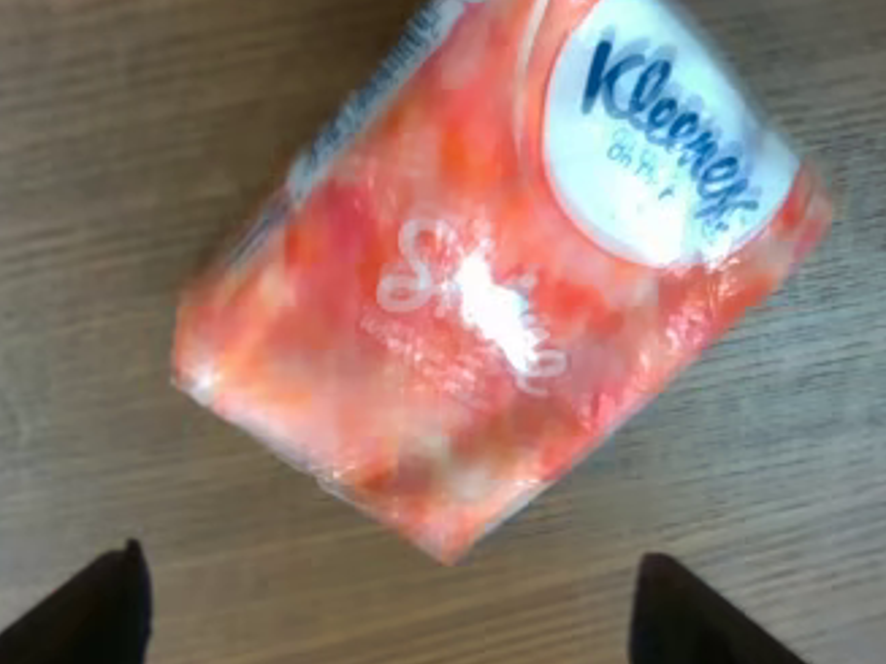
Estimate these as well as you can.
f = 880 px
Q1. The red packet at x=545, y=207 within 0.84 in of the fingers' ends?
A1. No.

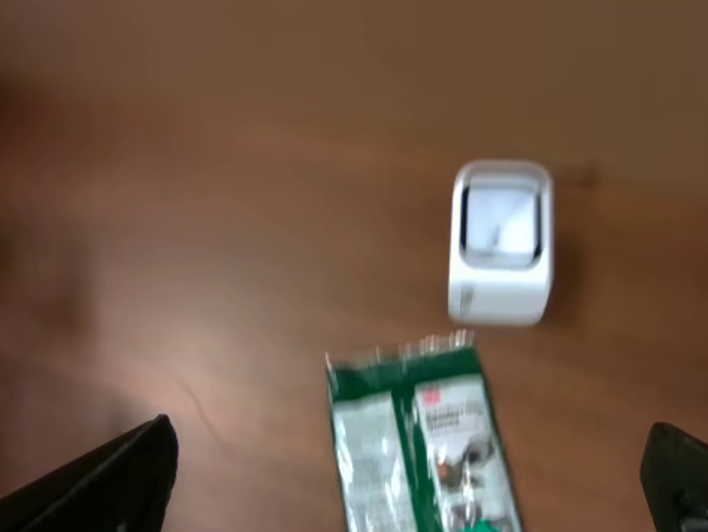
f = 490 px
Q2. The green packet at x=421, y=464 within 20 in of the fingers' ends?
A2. Yes.

